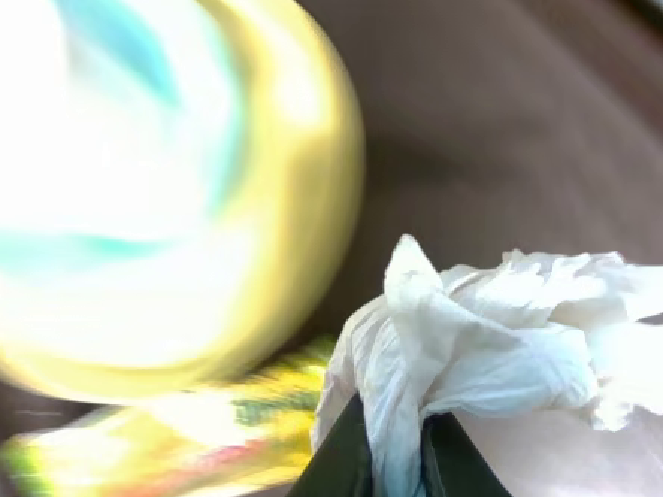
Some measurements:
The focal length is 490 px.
[request] Where along the depth axis is the point at <569, 436>, counting from the camera?
[reply] approx. 161 mm
[request] Please tell me the depth of the point at <645, 470> as seen from the camera.
[reply] approx. 153 mm
[request] Checking: how far is the point at <130, 415> from the point at <645, 470>?
[reply] approx. 194 mm
[request] camera to the point at <12, 357> distance pls
[reply] approx. 216 mm
[request] What's the range from the camera to the point at <326, 342>?
[reply] approx. 189 mm
[request] Looking at this photo, what's the depth of the point at <75, 297>?
[reply] approx. 210 mm
[request] the depth at the point at <130, 415>?
[reply] approx. 205 mm
[request] Can you tell how far the point at <247, 414> is from the camera?
[reply] approx. 193 mm
